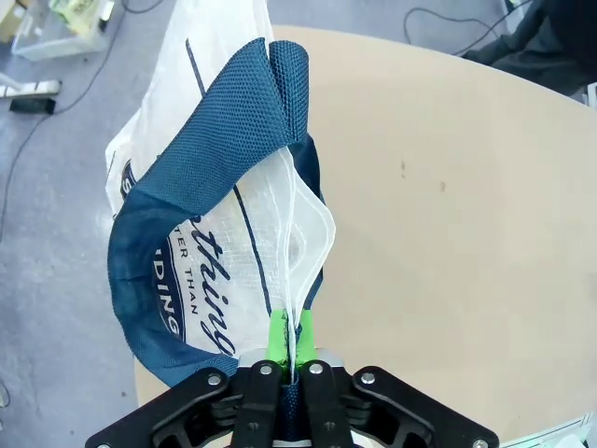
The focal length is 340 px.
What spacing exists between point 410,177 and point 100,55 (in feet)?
4.980

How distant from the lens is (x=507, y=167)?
434mm

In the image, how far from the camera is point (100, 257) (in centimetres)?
123.5

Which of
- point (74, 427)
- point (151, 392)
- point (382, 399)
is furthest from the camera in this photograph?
point (74, 427)

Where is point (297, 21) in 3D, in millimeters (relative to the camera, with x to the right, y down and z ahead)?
(25, -896, 1254)

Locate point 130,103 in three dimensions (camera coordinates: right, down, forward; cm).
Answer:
(-68.2, -54.3, 125.5)

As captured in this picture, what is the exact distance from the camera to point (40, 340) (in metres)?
1.202

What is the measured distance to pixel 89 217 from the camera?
4.049ft

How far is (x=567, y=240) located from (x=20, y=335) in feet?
6.513

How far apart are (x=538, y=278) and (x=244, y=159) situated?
52.2cm

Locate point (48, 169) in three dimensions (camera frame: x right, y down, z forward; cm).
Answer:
(-107.7, -27.5, 122.0)

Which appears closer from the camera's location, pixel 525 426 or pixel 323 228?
pixel 323 228

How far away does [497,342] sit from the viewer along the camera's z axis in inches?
16.65

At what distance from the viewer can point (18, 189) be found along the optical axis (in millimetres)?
1206

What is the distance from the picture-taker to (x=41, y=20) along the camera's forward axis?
1.034m

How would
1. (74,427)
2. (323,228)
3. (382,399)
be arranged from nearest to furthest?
(382,399) → (323,228) → (74,427)

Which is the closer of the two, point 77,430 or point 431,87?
point 431,87

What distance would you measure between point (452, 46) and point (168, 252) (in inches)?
65.54

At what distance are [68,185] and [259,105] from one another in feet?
4.819

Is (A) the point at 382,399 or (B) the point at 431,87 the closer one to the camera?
(A) the point at 382,399

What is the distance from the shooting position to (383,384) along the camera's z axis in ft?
0.311

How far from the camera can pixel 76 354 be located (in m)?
1.212

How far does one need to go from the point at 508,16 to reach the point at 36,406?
3.114 m
